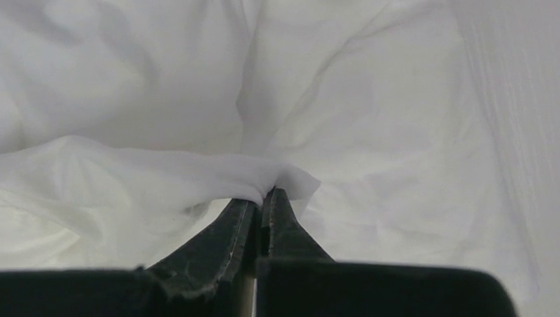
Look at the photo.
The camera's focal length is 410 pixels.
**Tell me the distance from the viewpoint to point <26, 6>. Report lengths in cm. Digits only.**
21

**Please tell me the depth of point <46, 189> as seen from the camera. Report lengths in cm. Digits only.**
21

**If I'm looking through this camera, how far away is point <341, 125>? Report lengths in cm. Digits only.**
23

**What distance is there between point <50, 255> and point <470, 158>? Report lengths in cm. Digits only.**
25

